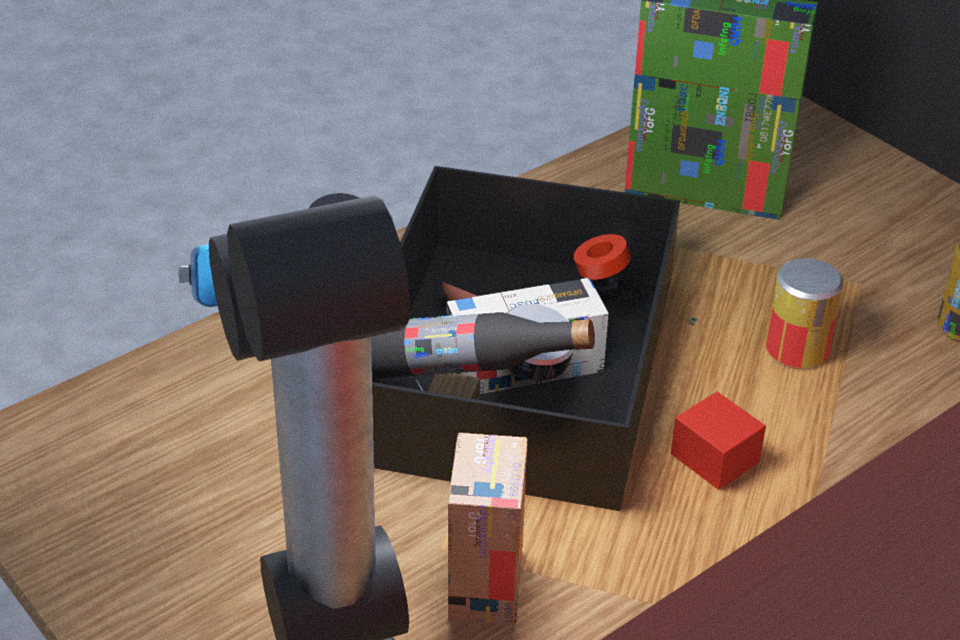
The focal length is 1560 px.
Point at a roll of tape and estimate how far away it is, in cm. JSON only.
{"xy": [602, 256], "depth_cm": 176.9}
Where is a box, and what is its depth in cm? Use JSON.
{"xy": [486, 528], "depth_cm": 142.4}
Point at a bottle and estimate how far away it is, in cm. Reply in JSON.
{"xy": [473, 343], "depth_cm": 159.1}
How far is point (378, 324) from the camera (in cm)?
108.7
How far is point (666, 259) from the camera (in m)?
1.758
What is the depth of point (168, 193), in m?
3.387
